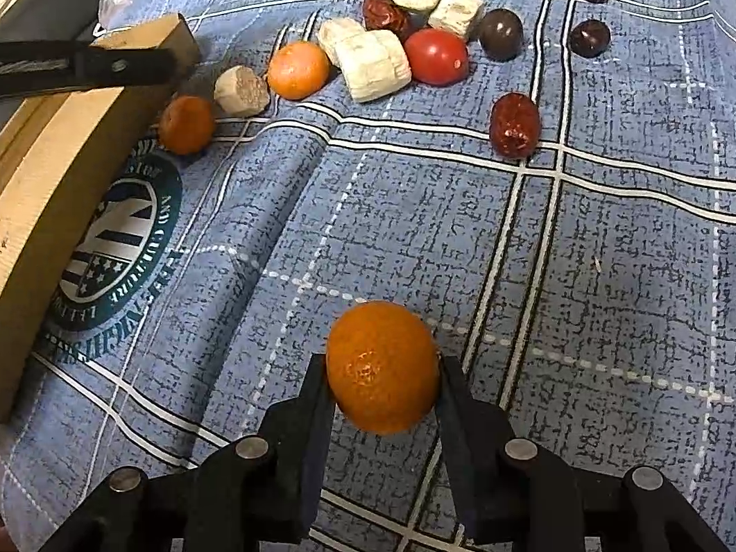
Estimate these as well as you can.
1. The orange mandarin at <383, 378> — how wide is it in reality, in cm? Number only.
2.8
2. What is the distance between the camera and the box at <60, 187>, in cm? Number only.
19.1
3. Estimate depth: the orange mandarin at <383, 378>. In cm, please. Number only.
9.7
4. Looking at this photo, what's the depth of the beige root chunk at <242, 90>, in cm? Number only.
21.6
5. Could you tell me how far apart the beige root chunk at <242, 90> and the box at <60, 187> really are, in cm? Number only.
12.1
